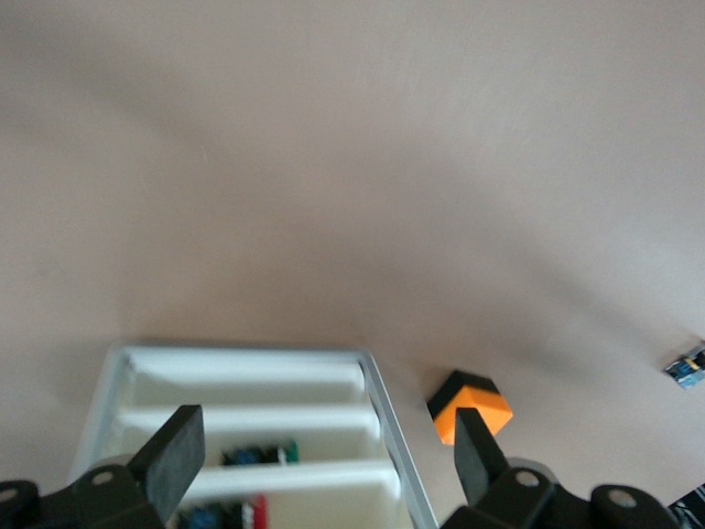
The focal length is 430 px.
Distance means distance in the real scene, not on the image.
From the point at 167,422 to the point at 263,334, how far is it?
0.352m

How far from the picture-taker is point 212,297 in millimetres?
442

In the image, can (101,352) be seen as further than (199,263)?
Yes

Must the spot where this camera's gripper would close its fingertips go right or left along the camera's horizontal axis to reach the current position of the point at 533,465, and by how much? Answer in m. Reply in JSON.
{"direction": "right", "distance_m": 0.057}

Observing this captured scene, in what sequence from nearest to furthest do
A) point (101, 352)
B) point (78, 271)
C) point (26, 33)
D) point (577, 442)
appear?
point (26, 33)
point (78, 271)
point (101, 352)
point (577, 442)

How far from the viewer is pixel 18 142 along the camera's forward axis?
0.329 metres

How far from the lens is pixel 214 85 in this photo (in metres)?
0.335

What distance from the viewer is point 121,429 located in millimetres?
382

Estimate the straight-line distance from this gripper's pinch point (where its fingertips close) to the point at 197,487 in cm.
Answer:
25.3

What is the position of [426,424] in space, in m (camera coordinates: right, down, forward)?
(0.106, 0.233, 0.638)

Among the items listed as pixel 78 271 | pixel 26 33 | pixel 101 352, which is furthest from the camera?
pixel 101 352

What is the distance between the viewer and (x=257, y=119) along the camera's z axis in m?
0.355

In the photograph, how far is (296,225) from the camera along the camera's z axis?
416 millimetres

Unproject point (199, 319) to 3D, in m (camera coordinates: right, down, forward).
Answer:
(-0.166, 0.053, 0.454)

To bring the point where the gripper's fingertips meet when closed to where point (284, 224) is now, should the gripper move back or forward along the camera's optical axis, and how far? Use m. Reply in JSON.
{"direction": "forward", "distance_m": 0.249}

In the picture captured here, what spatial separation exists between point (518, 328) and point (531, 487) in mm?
494

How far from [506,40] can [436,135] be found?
95 mm

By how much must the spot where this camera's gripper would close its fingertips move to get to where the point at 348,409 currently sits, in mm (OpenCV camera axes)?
(3, 87, 290)

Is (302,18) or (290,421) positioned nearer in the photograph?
(302,18)

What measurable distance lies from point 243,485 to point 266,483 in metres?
0.019

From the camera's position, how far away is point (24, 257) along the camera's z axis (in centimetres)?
37.9

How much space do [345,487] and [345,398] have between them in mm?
139

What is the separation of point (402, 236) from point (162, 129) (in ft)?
0.800

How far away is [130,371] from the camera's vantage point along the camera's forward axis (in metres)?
0.429

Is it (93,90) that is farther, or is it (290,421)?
(290,421)

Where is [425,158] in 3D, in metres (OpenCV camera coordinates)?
(0.066, -0.105, 0.406)

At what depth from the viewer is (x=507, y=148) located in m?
0.417
